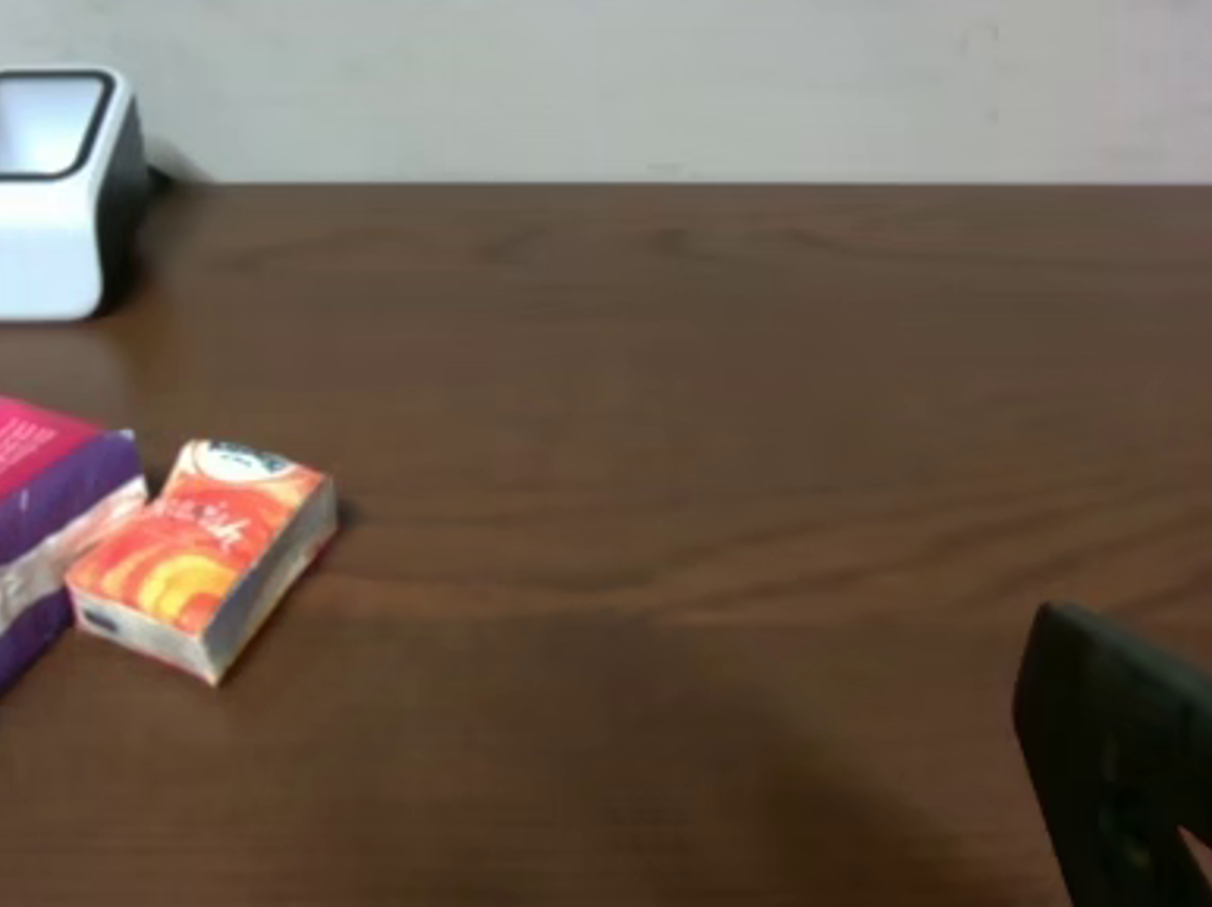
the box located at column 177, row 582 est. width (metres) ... 0.047
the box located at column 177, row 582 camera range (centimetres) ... 29.2
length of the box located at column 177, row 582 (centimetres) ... 7.0
